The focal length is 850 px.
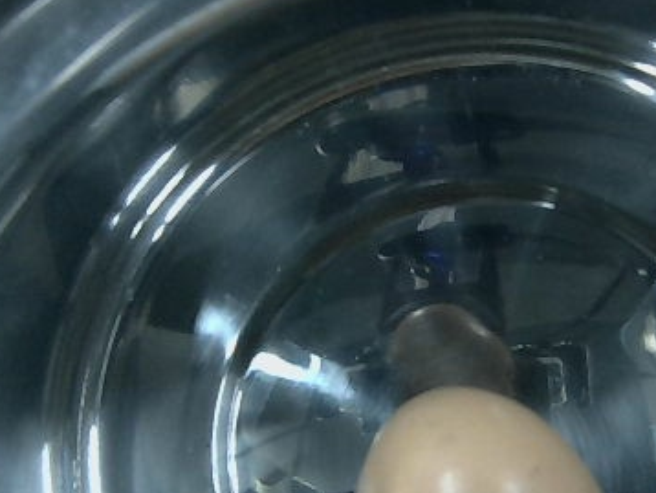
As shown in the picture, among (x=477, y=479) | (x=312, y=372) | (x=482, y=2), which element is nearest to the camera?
(x=477, y=479)

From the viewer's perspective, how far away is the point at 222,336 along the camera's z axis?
0.205 m

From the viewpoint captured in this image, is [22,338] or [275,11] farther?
[22,338]

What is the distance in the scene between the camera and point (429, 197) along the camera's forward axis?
20.3cm

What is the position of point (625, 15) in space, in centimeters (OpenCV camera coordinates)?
(5.3, -4.2, 14.8)

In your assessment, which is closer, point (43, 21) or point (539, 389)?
point (43, 21)

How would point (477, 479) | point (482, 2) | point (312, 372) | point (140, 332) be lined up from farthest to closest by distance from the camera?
point (312, 372) > point (140, 332) > point (482, 2) > point (477, 479)

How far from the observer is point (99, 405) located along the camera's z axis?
188mm

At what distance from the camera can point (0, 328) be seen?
0.524 feet

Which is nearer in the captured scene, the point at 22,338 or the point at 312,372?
the point at 22,338

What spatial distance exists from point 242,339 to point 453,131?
71 mm

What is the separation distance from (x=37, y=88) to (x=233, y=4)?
0.033 metres

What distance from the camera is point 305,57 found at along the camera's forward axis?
162 mm

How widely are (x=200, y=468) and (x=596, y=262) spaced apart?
10.7 centimetres

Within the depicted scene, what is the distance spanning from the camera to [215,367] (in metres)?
0.205

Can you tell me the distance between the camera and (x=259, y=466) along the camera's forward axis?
8.32 inches

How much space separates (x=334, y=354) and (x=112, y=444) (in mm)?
54

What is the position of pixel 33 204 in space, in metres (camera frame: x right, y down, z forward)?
(-0.049, -0.007, 0.150)

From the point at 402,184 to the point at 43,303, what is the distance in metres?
0.083

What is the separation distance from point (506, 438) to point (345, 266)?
0.083 metres

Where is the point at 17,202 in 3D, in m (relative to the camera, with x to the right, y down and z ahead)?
(-0.051, -0.007, 0.146)

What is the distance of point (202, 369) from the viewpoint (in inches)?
8.01

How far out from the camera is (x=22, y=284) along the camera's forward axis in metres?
0.159
